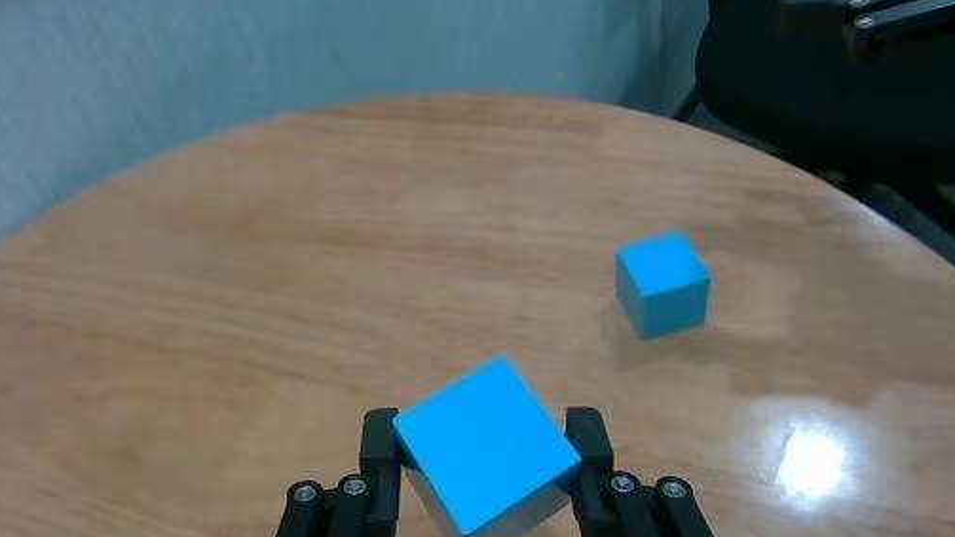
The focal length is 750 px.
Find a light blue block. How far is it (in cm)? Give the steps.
Position in the image: (494, 462)
Opposite edges: (448, 387), (528, 529)
Size in the image = √((528 - 448)² + (529 - 387)²) = 163 px
Real size ≈ 3.5 cm
Distance = focal length · real size / size in the image = 750 · 3.5 / 163 = 16.1 cm
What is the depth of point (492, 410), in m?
0.164
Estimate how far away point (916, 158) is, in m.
0.871
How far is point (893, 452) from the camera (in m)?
0.273
